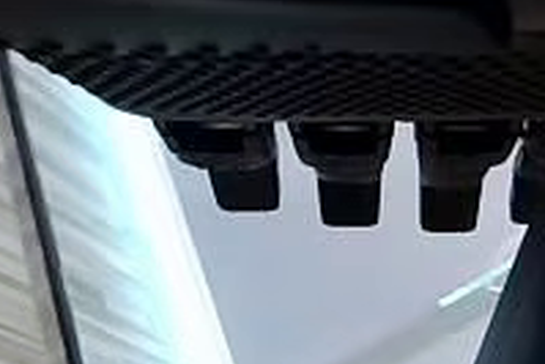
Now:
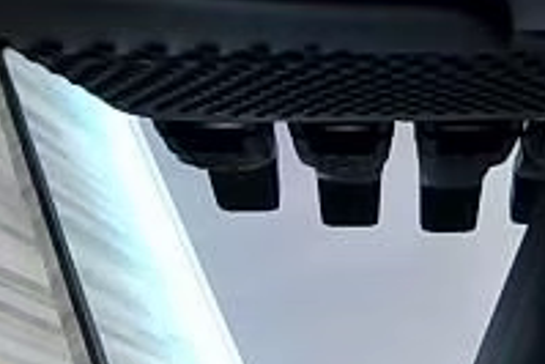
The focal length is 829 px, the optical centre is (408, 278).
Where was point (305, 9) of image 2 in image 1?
on the gripper
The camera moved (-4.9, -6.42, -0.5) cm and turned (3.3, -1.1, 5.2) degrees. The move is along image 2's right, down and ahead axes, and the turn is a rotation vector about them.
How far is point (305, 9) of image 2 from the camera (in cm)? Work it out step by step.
Same point in image 1: it moves with the camera, so can't triangulate
Depth by eye ≈ 5.6 cm
